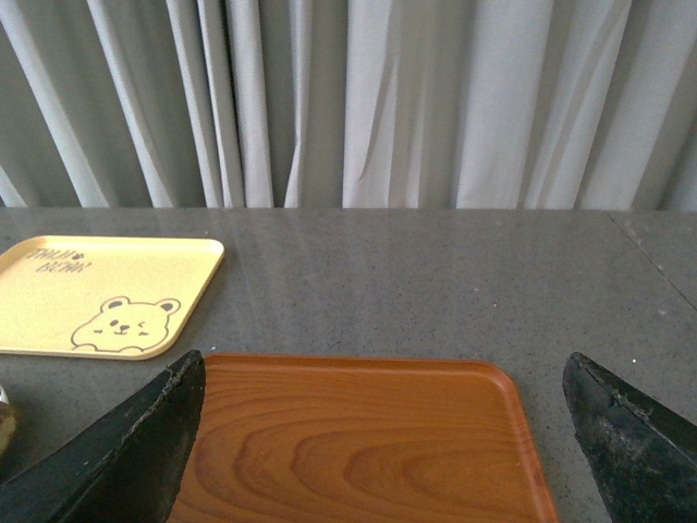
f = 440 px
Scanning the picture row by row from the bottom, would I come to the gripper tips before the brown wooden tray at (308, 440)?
No
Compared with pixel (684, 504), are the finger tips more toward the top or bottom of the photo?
Top
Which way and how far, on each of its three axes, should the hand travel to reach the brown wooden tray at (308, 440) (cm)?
Left by 4.1 centimetres / down by 22.7 centimetres / forward by 15.6 centimetres
